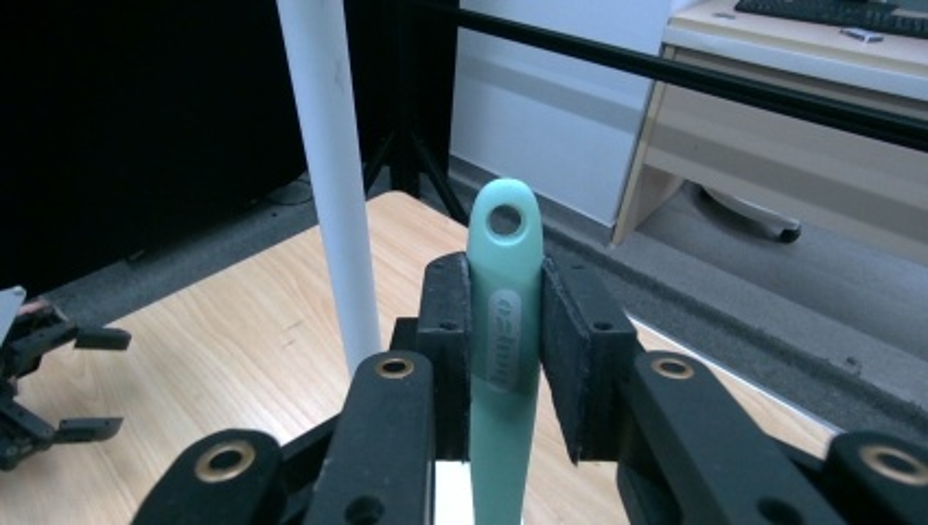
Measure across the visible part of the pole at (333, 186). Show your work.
Real size ≈ 1.9 cm
Edges: (311, 191), (362, 181)
Size in pixels = √((362 - 311)² + (191 - 181)²) = 52 px
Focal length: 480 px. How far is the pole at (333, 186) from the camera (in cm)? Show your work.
Distance = focal length × real size / size in pixels = 480 × 1.9 / 52 = 17.5 cm
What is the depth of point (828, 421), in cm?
116.9
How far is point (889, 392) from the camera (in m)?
1.24
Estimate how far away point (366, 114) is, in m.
1.75
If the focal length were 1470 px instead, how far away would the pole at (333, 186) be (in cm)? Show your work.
Distance = focal length × real size / size in pixels = 1470 × 1.9 / 52 = 53.7 cm
